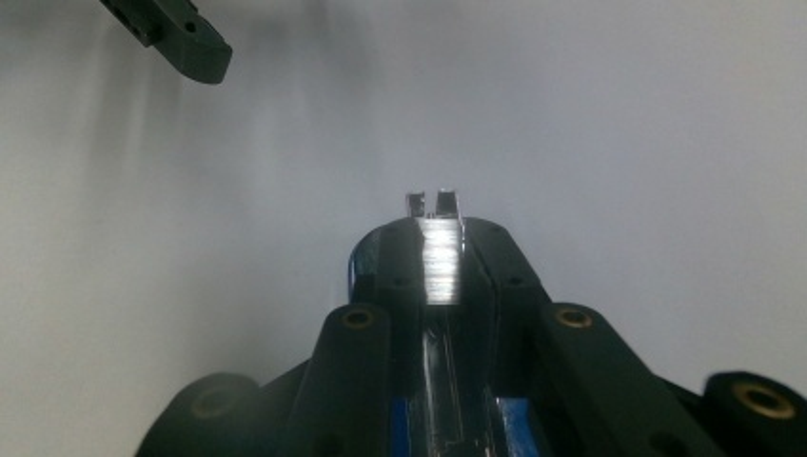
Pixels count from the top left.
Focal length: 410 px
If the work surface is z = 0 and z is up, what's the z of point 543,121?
Its height is 0.0 centimeters.
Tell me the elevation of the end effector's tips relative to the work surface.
The tips are 3.5 centimeters up.
